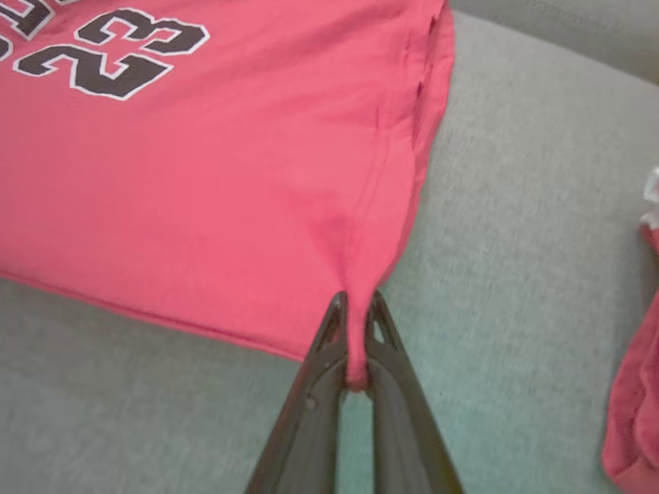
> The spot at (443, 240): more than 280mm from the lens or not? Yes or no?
no
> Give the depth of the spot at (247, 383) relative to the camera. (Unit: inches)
Looks like 5.5in.
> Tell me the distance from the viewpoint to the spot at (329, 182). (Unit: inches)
About 6.4in.
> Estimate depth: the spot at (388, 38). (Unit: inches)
8.6in, roughly.
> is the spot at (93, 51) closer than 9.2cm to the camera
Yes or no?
no
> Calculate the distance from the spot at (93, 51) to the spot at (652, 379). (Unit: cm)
Looks like 33.0cm.
